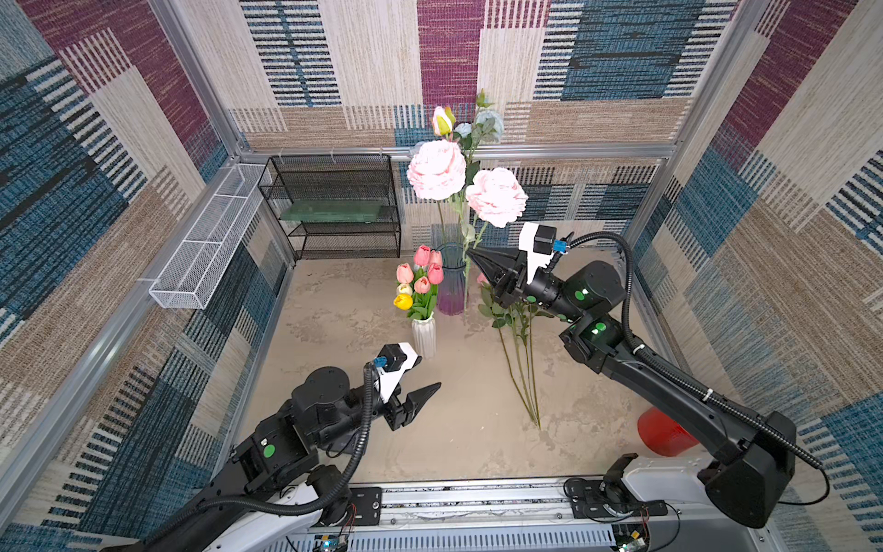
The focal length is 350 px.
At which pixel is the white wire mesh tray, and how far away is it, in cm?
(197, 269), 73.1 cm
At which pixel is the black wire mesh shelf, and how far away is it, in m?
(329, 206), 1.103 m
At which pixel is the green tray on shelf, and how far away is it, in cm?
(314, 210), 99.4 cm
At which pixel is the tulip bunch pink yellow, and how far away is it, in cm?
(417, 285), 73.3 cm
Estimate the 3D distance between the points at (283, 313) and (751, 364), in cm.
121.5
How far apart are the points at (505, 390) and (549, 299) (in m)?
0.44
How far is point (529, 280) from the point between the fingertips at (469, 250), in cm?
10.9
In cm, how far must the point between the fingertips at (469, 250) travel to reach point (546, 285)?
13.4
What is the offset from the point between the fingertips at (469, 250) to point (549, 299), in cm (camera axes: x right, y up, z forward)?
12.8, -8.0, -1.4
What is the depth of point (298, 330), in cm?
104.1
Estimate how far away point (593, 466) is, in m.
0.81
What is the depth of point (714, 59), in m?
0.80
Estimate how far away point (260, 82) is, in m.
0.82
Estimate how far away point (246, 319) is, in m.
1.00
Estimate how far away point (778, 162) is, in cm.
68.6
